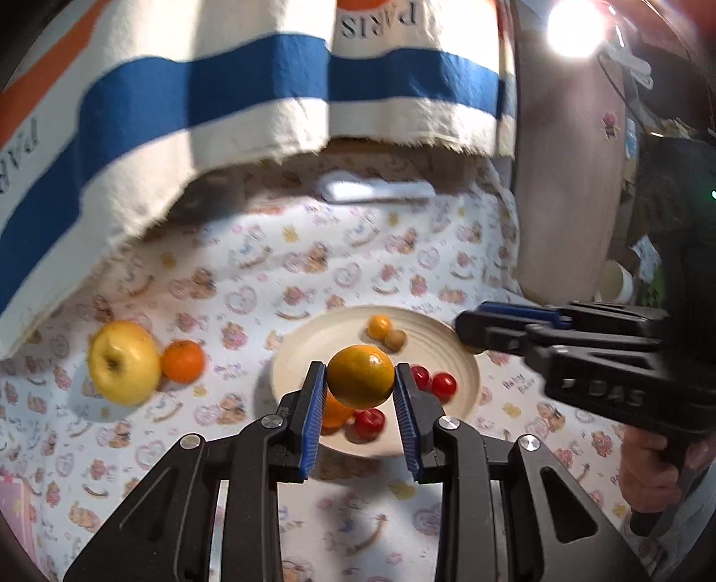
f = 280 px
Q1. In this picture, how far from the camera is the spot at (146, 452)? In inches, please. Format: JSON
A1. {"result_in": 6.5}

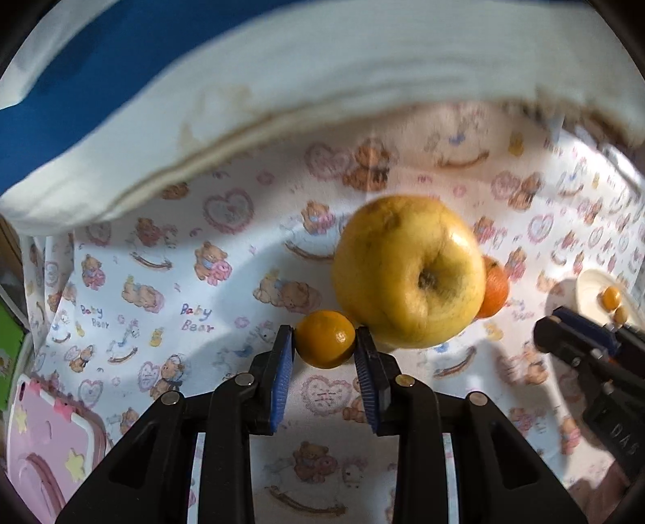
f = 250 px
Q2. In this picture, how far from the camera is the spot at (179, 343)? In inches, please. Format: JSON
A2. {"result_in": 6.0}

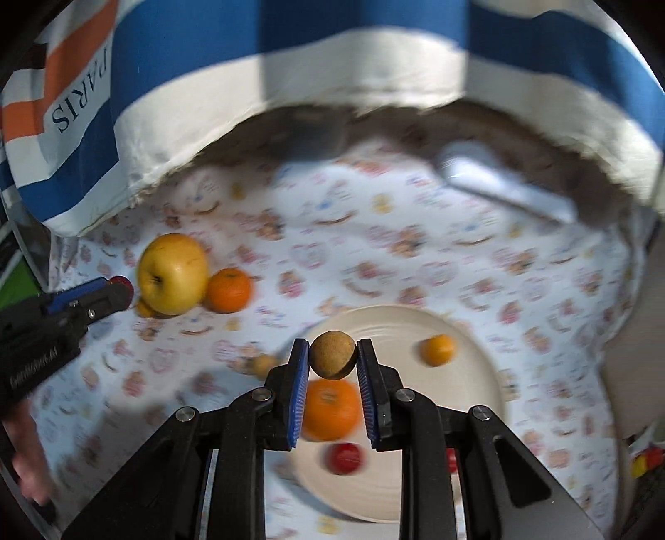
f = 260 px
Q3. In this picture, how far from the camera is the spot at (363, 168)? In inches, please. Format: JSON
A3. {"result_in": 7.8}

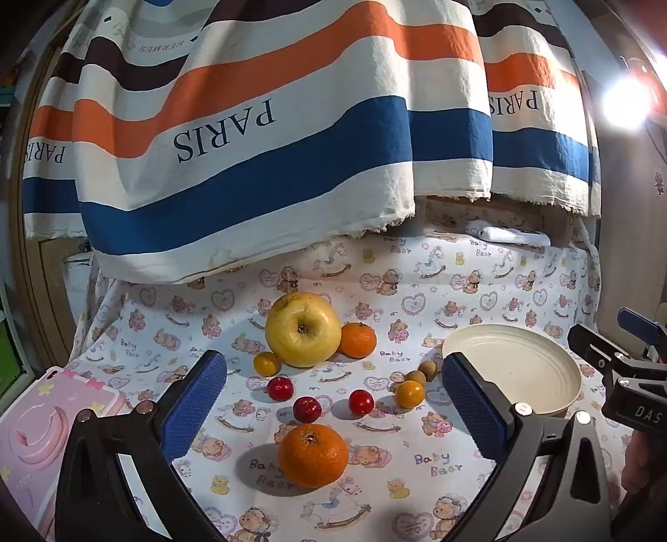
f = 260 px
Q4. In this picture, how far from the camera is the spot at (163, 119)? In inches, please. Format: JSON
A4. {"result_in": 8.0}

